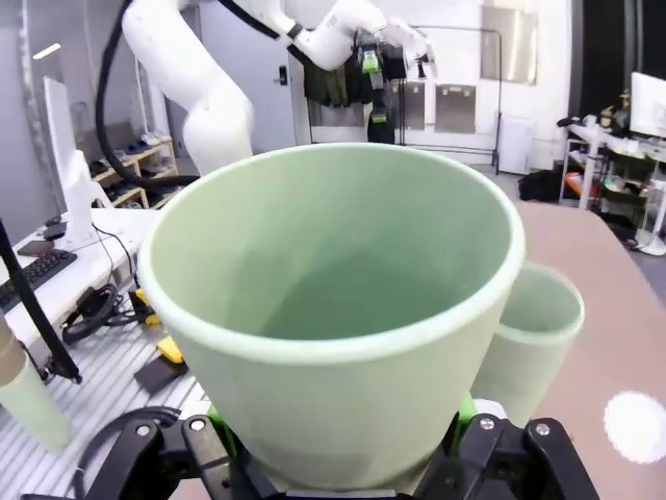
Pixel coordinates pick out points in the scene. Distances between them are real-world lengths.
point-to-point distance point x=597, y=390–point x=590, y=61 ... 4208 mm
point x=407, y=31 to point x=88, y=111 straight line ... 2900 mm
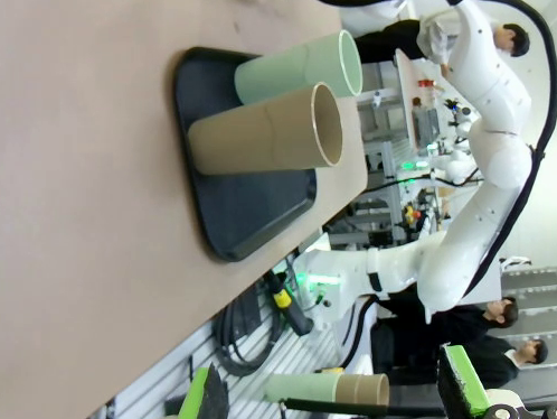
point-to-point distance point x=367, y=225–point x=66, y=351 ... 2508 mm
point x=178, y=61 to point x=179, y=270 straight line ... 234 mm
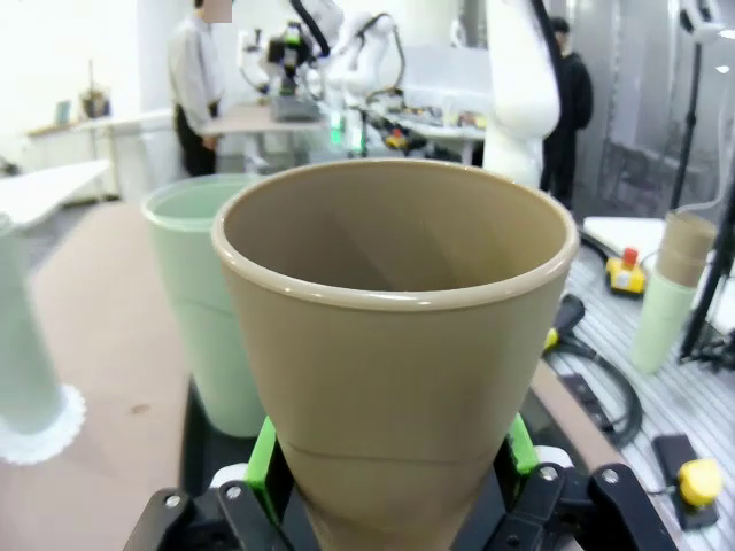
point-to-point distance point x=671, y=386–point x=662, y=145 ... 2726 mm
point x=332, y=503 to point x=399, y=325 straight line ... 66 mm
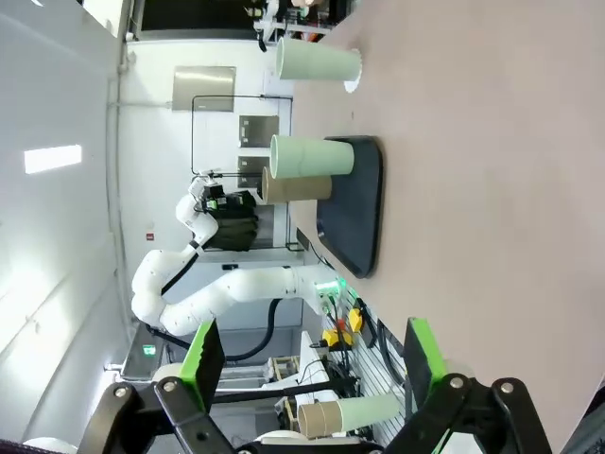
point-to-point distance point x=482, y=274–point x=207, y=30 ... 4670 mm
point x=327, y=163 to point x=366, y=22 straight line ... 299 mm
